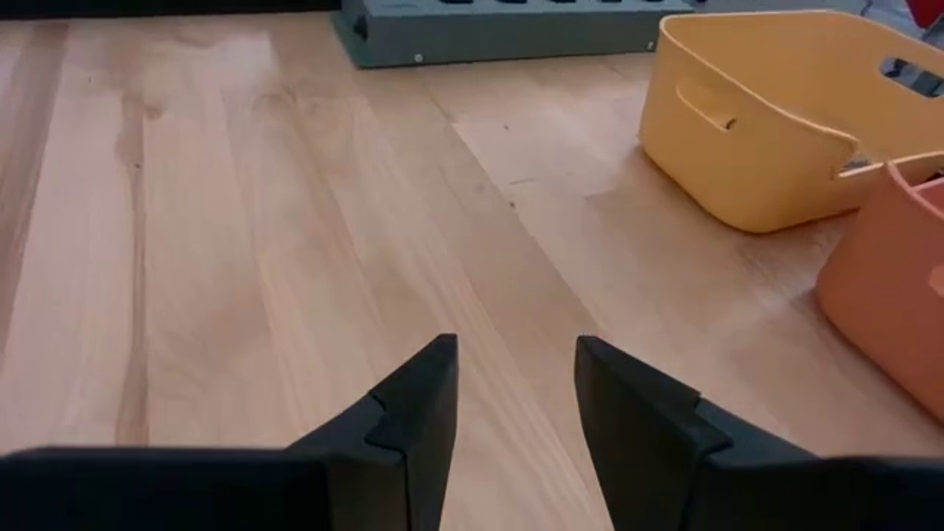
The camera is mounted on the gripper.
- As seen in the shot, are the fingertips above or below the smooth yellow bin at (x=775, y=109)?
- In the shot, the fingertips are below the smooth yellow bin at (x=775, y=109).
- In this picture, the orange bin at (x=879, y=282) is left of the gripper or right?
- Right.
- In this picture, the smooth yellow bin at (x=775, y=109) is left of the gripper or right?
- Right.
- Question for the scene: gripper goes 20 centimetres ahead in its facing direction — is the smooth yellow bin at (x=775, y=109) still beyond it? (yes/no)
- No.
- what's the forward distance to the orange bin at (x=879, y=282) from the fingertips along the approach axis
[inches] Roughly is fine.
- 4 inches.
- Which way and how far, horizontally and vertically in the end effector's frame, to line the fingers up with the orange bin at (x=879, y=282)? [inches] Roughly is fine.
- Right by 7 inches, down by 1 inch.
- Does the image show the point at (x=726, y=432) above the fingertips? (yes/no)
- No.
